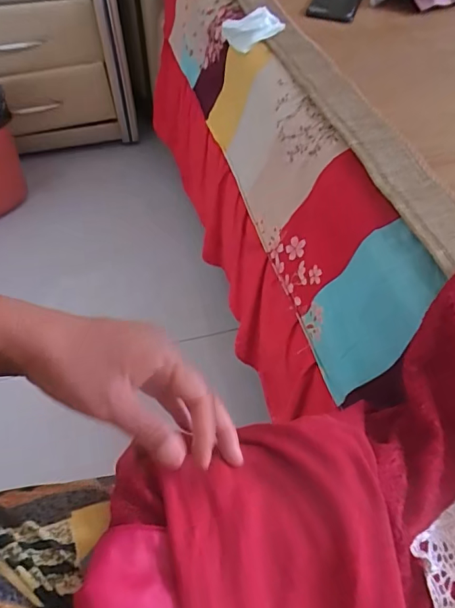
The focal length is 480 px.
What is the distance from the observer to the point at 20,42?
126.7 cm

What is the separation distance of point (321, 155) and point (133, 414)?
1.310 feet

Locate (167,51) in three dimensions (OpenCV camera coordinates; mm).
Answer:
(-132, -562, 1060)

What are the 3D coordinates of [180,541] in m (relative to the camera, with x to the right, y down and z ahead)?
(-0.028, 0.140, 0.283)

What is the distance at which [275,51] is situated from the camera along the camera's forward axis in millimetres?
663

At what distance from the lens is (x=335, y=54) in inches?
25.64

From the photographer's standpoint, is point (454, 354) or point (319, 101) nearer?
point (454, 354)

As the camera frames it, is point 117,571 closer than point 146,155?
Yes

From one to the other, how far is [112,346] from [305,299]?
310 mm

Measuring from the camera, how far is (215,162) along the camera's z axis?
2.671 ft

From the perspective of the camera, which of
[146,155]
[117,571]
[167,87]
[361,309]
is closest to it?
[117,571]

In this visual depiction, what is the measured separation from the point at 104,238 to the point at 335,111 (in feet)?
4.22

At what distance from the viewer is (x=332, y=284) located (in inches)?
20.16

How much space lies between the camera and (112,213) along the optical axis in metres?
1.67

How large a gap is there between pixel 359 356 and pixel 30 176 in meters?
1.35

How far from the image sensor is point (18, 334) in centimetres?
27.7

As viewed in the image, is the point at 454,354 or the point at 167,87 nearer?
the point at 454,354

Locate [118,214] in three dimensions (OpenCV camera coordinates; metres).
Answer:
(-0.383, -0.313, 1.669)

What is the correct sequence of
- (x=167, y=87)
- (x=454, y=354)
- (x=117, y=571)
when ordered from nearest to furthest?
(x=117, y=571), (x=454, y=354), (x=167, y=87)

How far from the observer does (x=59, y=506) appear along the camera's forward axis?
32.0 cm

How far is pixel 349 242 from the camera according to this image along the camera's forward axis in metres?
0.51

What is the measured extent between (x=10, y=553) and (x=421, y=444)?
0.28 metres

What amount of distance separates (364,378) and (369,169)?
21.3 cm
